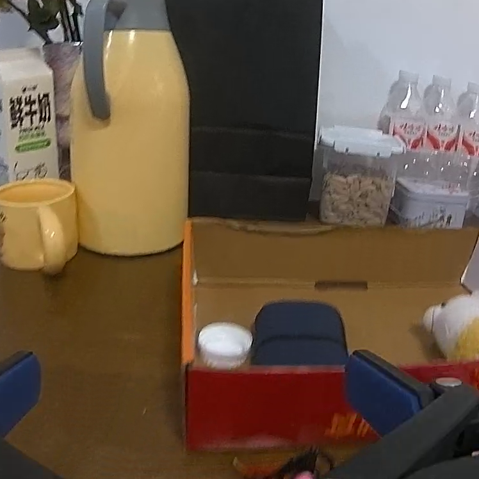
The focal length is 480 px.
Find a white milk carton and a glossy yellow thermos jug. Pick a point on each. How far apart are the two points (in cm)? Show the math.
White milk carton: pixel (22, 123), depth ≈ 56.4 cm
Glossy yellow thermos jug: pixel (130, 129), depth ≈ 48.5 cm
Difference in the image plane ≈ 15.3 cm
Depth difference = 56.4 - 48.5 = 7.9 cm
Total distance = √(difference in the image plane² + depth difference²) = √(15.3² + 7.9²) = 17.2 cm
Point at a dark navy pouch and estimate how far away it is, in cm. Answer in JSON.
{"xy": [300, 331], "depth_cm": 35.3}
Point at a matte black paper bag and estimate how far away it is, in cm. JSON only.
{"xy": [251, 97], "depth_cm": 60.4}
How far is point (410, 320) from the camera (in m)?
0.420
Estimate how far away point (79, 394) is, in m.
0.323
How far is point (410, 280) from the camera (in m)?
0.479
